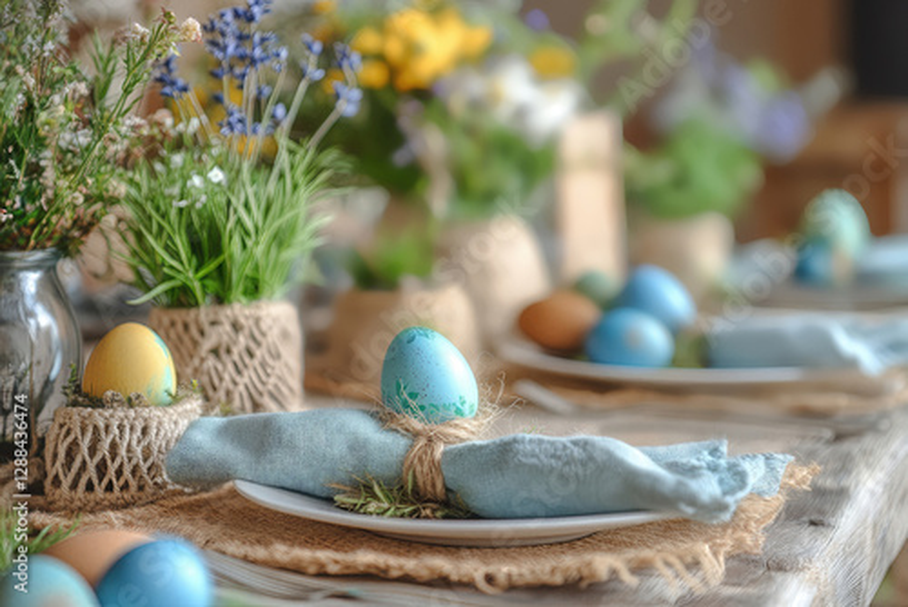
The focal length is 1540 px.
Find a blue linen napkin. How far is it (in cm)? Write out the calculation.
Position in the image: (478, 464)
Opposite edges: (178, 447), (778, 486)
Span in pixels = √((778 - 178)² + (486 - 447)²) = 601 px
Real span ≈ 27.3 cm
Distance from the camera = focal length · real span / span in pixels = 1540 · 27.3 / 601 = 70.0 cm
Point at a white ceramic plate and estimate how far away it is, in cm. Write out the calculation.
Position in the image: (445, 527)
Opposite edges: (242, 495), (674, 517)
Span in pixels = √((674 - 242)² + (517 - 495)²) = 433 px
Real span ≈ 19.5 cm
Distance from the camera = focal length · real span / span in pixels = 1540 · 19.5 / 433 = 69.4 cm
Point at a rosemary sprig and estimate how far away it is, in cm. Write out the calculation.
Position in the image: (394, 500)
Opposite edges: (329, 486), (474, 515)
Span in pixels = √((474 - 329)² + (515 - 486)²) = 148 px
Real span ≈ 6.9 cm
Distance from the camera = focal length · real span / span in pixels = 1540 · 6.9 / 148 = 71.8 cm
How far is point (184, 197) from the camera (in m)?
0.846
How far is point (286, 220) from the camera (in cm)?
88.6
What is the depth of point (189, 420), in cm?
76.6
